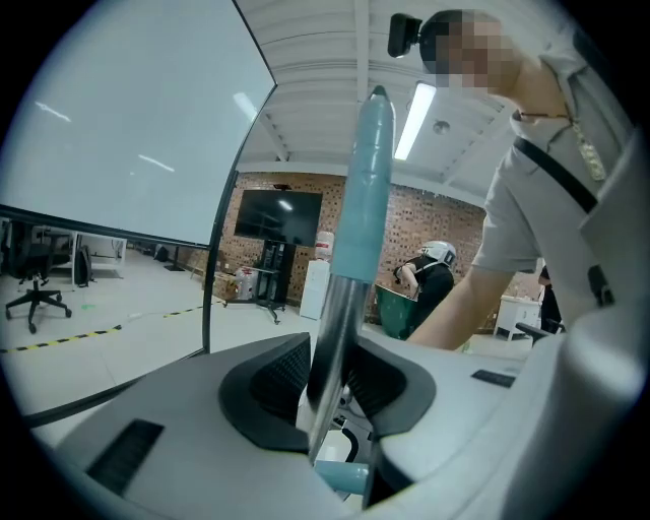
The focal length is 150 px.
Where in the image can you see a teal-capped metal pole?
[340, 315]

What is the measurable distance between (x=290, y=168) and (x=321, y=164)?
1.925ft

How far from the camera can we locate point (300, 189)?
2.60 meters

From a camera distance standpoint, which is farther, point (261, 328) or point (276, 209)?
point (276, 209)

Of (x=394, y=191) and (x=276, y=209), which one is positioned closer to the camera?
(x=276, y=209)

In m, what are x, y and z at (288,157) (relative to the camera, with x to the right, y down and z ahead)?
(-0.762, -1.998, 2.713)

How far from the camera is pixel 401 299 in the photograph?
1708mm

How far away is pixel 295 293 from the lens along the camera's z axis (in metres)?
2.52

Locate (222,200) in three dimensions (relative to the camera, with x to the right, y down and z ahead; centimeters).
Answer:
(-38.9, -21.3, 49.1)

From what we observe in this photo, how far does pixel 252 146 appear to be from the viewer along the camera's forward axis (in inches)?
96.96

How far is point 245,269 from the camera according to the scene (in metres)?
2.27

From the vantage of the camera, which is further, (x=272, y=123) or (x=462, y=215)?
(x=462, y=215)

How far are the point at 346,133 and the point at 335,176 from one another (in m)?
0.74

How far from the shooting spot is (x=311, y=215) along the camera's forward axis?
6.052 feet

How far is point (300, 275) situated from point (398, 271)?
5.202 feet

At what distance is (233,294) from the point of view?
81.36 inches

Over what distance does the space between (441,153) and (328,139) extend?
185.2 centimetres

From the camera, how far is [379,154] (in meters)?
0.07
